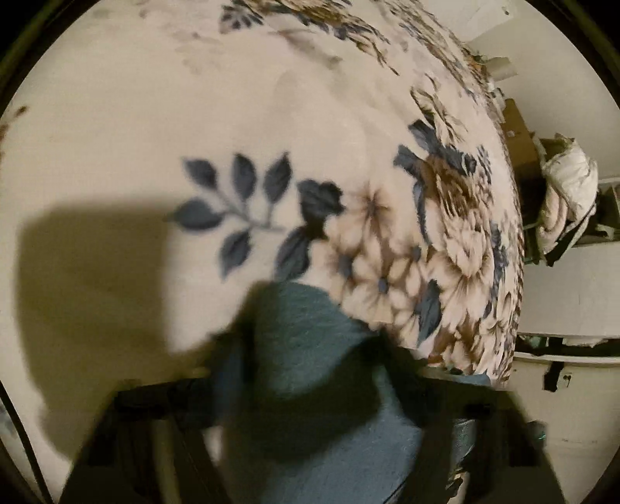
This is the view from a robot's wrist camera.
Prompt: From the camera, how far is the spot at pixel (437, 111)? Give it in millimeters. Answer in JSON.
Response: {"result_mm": 203}

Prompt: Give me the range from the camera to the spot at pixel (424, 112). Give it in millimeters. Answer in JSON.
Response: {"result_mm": 185}

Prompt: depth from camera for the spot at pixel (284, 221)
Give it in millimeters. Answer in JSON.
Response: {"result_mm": 104}

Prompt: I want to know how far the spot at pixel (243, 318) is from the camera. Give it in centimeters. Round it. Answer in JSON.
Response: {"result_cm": 9}

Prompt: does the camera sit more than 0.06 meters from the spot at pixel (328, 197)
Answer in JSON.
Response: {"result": true}

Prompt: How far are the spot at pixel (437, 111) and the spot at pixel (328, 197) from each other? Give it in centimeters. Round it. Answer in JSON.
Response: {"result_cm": 21}

